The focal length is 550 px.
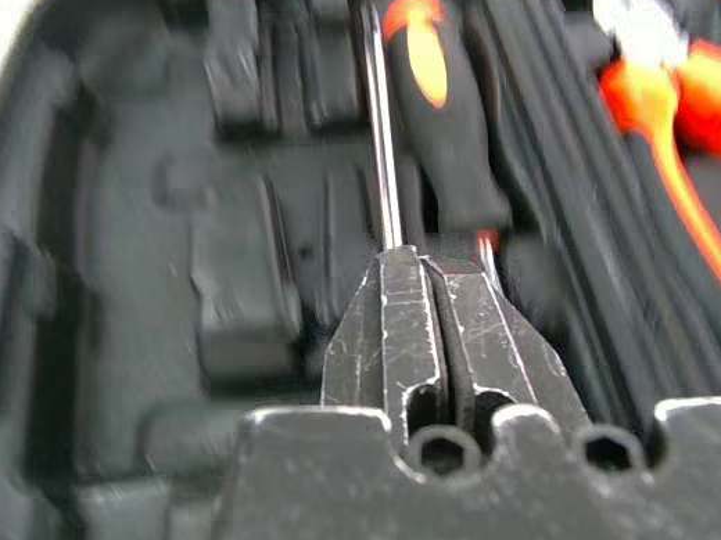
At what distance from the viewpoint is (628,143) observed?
0.140m

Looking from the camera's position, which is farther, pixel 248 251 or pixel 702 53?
pixel 702 53

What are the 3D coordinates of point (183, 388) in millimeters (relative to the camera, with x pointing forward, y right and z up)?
(129, -41, -27)

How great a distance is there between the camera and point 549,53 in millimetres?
152

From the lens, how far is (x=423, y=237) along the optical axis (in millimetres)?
134

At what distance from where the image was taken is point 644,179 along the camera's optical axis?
0.437 feet

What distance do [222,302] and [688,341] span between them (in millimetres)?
100

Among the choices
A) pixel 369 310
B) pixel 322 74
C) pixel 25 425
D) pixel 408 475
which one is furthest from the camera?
pixel 322 74

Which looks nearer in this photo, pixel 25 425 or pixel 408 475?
pixel 408 475

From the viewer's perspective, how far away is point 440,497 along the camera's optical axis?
46mm

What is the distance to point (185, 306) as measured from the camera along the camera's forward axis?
0.139 metres

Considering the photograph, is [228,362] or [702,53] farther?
[702,53]

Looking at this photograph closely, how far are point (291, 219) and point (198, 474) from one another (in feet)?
0.213

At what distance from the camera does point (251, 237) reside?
0.130 m

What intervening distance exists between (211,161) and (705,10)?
6.53 inches

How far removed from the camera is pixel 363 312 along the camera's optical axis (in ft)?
0.263

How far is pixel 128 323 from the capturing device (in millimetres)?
137

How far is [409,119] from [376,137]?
0.42 inches

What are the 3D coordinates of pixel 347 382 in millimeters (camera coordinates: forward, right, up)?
(67, -1, -14)

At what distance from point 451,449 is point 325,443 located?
0.014 meters

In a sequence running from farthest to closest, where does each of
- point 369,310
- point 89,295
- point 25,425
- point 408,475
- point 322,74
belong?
1. point 322,74
2. point 89,295
3. point 25,425
4. point 369,310
5. point 408,475

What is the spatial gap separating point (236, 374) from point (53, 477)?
40 millimetres

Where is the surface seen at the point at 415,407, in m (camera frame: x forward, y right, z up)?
(0.063, 0.006, -0.016)
